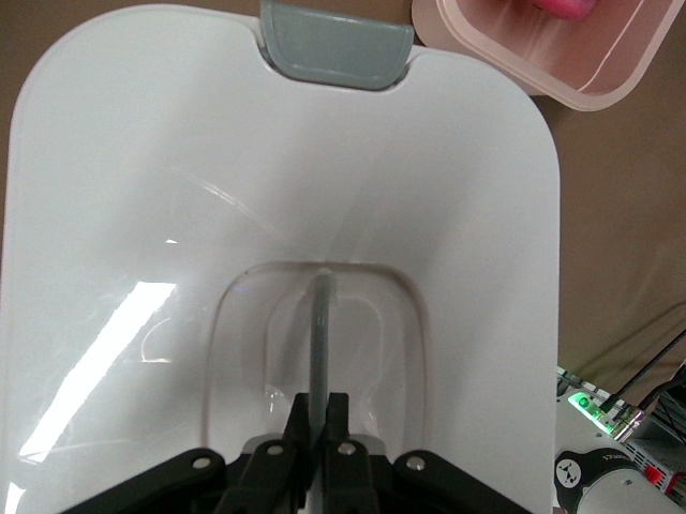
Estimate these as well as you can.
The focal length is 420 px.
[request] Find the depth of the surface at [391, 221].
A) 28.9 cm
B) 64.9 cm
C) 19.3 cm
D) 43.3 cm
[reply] C
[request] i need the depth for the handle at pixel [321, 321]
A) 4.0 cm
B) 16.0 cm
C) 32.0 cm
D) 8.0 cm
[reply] B
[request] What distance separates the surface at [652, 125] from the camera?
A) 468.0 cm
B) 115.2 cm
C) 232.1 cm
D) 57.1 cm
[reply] D
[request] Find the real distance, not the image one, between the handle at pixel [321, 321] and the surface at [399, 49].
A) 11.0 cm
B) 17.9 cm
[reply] A
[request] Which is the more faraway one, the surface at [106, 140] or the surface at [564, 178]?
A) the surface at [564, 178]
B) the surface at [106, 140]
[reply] A
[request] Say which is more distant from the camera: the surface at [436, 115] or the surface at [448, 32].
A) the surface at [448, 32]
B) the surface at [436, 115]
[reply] A
